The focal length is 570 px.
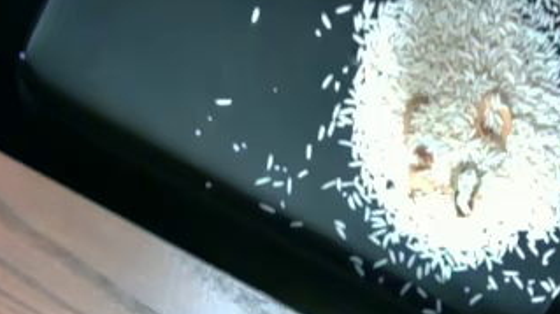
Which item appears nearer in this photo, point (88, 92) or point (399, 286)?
point (399, 286)

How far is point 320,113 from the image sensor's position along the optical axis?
24.1 cm

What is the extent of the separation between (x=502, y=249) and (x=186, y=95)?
5.87 inches

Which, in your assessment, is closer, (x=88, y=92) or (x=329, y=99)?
(x=329, y=99)

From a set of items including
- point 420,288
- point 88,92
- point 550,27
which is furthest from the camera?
point 88,92

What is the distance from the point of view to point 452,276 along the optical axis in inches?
9.30

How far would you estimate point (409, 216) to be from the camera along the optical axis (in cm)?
23.6

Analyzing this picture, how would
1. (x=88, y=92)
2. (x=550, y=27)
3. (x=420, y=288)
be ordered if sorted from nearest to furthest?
1. (x=550, y=27)
2. (x=420, y=288)
3. (x=88, y=92)

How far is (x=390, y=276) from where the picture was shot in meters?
0.24

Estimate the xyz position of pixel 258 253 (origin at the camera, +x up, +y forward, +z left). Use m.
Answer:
(-0.039, 0.238, 0.008)

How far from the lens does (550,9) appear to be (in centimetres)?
21.7

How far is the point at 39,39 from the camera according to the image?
26.3 cm

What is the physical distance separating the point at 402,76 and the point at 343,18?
3.4 centimetres

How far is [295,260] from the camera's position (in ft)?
0.80

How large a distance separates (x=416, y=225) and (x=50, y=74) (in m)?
0.17

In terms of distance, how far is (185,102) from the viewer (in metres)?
0.25

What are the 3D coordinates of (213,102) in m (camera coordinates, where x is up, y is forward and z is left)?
(0.023, 0.250, 0.026)

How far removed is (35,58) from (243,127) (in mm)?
92

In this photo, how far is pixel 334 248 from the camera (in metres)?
0.24

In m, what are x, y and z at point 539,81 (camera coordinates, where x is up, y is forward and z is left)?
(0.031, 0.218, -0.105)

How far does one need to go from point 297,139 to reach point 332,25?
49 mm

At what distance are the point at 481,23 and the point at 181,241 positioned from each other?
144 mm

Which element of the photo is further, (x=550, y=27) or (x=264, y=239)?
(x=264, y=239)
